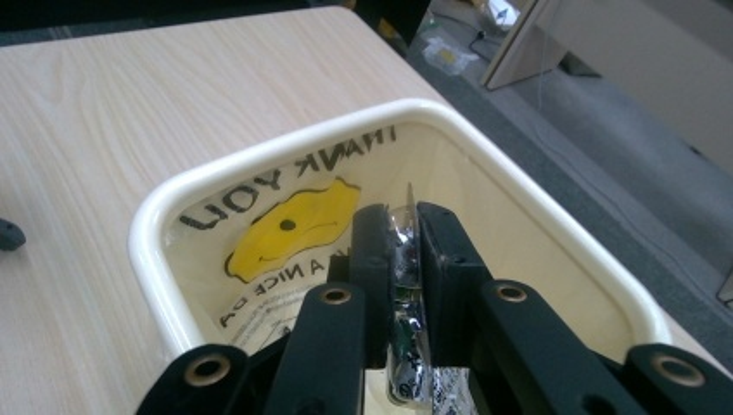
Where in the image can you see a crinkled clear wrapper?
(407,260)

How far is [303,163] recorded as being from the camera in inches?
6.43

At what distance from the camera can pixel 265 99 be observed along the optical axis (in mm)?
368

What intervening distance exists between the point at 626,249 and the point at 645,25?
29.10 inches

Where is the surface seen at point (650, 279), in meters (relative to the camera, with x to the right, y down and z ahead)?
(0.973, 0.246, 1.273)

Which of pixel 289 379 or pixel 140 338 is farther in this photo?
pixel 140 338

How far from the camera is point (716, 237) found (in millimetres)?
1482

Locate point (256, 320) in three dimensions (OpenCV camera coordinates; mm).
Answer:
(-68, 71, 235)

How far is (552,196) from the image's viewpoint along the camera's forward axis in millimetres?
1381

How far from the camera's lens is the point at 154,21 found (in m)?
1.102

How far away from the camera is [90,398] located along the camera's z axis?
8.10 inches

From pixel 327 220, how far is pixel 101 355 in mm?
154

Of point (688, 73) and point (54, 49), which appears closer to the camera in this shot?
point (54, 49)

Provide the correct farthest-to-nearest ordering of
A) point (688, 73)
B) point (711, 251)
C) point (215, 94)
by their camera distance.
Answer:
point (711, 251) → point (688, 73) → point (215, 94)

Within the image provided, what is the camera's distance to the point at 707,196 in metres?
1.629

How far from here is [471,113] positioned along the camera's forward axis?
1.533m

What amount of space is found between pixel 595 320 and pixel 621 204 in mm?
1563

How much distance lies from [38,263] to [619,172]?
1.854 metres
